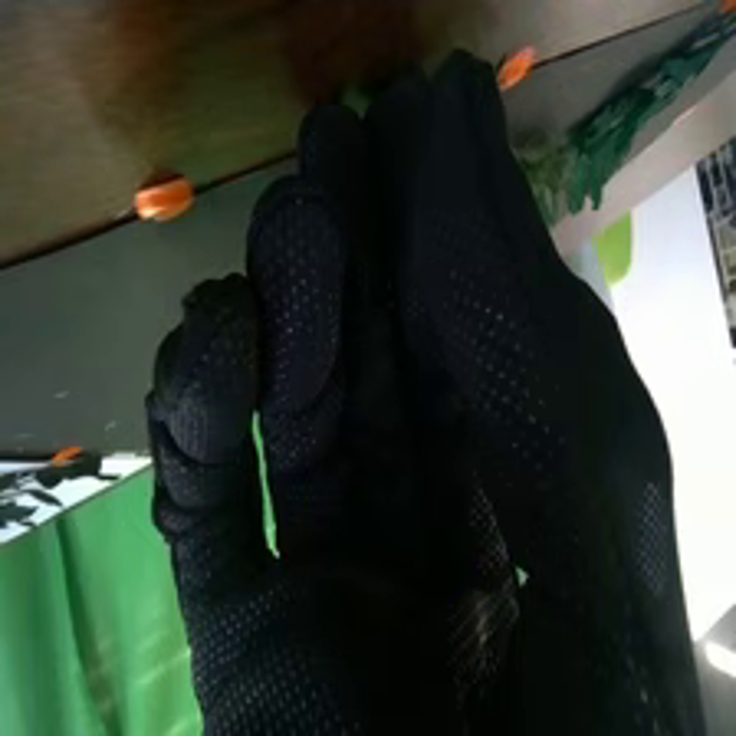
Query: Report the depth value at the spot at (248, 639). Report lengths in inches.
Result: 3.1 inches
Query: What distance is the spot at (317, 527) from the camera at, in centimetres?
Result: 8.9 centimetres
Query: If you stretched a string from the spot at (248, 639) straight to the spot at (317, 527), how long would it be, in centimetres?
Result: 2.0 centimetres
